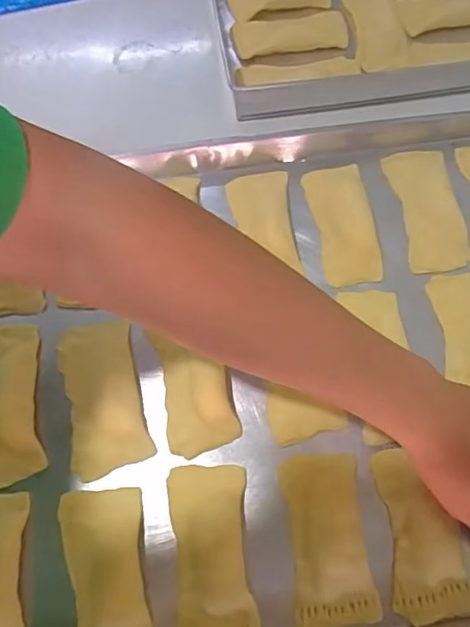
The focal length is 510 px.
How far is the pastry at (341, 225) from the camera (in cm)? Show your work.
Edges: (329, 169), (357, 284)
Real size ≈ 10.2 cm
Size in pixels = √((357 - 329)² + (284 - 169)²) = 118 px
Depth = focal length · real size / size in pixels = 510 · 10.2 / 118 = 44.1 cm
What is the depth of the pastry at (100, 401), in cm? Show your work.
Edges: (80, 325), (112, 471)
Real size ≈ 11.3 cm
Size in pixels = √((112 - 80)² + (471 - 325)²) = 149 px
Depth = focal length · real size / size in pixels = 510 · 11.3 / 149 = 38.7 cm
